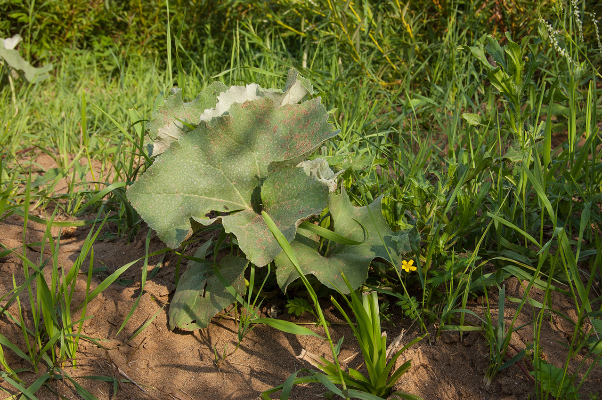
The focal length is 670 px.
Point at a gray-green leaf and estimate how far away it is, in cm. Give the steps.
Pixel: (205, 292)
Opposite edges: (169, 326), (243, 258)
Size in pixels = √((243 − 169)² + (326 − 258)²) = 100 px
Physical size ≈ 12.5 cm
Distance = focal length × physical size ÷ size in pixels = 670 × 12.5 ÷ 100 = 83.8 cm
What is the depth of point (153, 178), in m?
0.799
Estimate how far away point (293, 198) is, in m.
0.788
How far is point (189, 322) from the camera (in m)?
0.819
